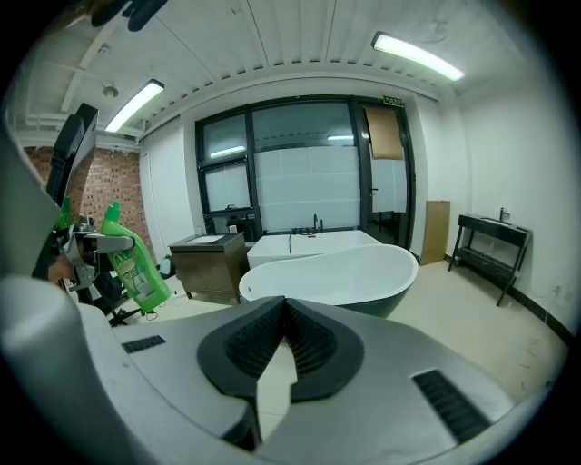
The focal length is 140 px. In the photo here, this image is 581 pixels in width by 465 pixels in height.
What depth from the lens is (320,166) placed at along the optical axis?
69.91 inches

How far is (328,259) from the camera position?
1.182 meters

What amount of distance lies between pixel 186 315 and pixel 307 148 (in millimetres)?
2544

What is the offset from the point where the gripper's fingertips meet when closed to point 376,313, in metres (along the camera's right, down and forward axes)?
(0.476, 0.389, 0.487)

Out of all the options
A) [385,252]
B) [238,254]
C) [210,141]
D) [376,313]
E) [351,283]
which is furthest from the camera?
[210,141]

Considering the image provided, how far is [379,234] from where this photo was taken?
1925 mm

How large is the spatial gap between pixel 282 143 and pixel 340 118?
944 millimetres

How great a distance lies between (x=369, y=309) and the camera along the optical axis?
0.582 metres

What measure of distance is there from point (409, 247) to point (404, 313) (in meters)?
1.417

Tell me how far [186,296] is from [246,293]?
4.160 ft

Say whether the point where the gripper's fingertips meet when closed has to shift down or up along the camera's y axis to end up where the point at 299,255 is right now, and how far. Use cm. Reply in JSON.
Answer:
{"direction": "down", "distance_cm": 17.4}

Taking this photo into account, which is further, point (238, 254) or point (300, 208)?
point (300, 208)

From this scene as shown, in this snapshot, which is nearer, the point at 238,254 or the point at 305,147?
the point at 238,254

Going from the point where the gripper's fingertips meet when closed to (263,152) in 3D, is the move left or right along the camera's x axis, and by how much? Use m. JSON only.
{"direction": "left", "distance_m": 0.347}

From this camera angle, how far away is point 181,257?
48.17 inches

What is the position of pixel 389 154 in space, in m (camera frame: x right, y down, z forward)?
(1.486, -1.121, 1.584)

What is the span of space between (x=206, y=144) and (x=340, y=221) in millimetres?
2461

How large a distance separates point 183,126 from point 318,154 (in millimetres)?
2054

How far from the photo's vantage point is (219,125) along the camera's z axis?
5.675ft

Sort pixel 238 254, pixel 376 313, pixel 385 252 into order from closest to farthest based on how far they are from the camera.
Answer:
1. pixel 376 313
2. pixel 385 252
3. pixel 238 254

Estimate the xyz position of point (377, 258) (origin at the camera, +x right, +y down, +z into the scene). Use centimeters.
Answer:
(74.3, 22.7, 102.0)

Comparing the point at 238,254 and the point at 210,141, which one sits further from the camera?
the point at 210,141

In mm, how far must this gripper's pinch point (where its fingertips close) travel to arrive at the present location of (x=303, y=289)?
1201

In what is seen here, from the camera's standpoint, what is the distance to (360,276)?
1110mm

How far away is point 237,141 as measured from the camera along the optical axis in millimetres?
1772

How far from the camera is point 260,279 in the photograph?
1.120 metres

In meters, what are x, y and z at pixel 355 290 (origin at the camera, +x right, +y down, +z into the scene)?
(0.614, 0.542, 1.129)
